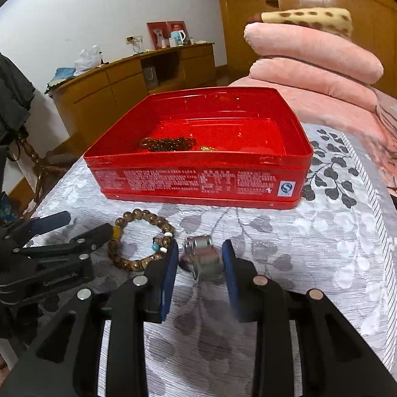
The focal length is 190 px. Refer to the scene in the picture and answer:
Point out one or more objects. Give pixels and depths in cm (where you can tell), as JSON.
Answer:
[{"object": "red tin box", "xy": [199, 183], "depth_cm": 17.9}, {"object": "dark bead string", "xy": [169, 142]}, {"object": "brown bead bracelet", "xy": [141, 241]}, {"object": "coat stand", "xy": [29, 148]}, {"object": "silver metal watch", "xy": [203, 260], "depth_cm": 13.1}]

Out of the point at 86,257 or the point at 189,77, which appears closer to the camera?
the point at 86,257

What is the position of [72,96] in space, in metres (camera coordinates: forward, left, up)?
(1.027, 0.956, 0.773)

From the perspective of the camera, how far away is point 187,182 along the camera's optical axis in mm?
182

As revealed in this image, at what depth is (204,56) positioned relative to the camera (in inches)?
78.51

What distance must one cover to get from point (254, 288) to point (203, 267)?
0.06 metres

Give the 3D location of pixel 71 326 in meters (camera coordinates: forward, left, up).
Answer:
(0.048, 0.051, -0.050)

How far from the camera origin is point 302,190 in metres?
0.20

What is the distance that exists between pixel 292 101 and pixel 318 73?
0.781 feet

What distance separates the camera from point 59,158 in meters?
1.25

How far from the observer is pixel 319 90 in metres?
0.58

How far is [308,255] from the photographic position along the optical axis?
144 millimetres

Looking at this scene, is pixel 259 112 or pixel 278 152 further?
pixel 259 112

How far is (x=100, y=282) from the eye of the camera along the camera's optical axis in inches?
5.97

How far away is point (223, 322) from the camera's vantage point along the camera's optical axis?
12.0 centimetres

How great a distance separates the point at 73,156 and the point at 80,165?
1.39m

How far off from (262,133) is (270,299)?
28.8 centimetres

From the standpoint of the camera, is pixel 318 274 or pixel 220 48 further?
pixel 220 48
